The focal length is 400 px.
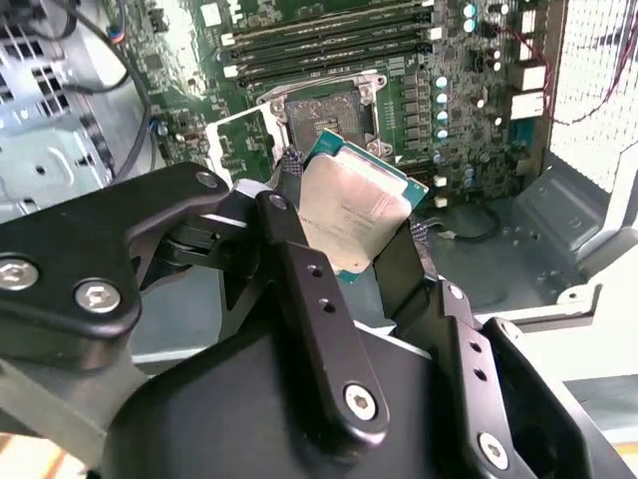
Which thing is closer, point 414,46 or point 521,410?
point 521,410

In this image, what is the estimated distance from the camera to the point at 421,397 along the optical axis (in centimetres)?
7.9

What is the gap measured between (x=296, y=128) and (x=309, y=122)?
0.038 feet

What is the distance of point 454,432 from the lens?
0.228ft

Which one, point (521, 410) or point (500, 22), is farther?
point (500, 22)

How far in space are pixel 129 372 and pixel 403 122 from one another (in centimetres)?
30.0

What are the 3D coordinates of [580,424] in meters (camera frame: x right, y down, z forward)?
(0.057, 0.041, 0.085)

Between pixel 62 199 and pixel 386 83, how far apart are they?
0.821 ft

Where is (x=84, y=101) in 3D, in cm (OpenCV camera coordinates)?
(-19.6, -11.5, 33.0)

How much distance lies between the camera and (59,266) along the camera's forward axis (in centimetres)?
6.3

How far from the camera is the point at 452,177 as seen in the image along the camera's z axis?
0.345 metres

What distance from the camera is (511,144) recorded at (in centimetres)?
33.0

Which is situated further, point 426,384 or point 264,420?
point 426,384

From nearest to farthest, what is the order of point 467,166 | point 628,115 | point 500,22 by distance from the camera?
point 628,115 → point 500,22 → point 467,166

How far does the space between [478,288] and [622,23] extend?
16.3 centimetres

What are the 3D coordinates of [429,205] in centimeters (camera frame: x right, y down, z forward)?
(10.0, -2.9, 35.5)

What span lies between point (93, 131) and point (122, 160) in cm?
3.3

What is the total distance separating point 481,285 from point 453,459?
0.217 meters

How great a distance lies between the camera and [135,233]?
0.259 ft

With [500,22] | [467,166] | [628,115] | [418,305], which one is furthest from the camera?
[467,166]

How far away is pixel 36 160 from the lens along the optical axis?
0.844ft

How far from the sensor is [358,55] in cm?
29.5

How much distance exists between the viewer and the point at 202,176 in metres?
0.106
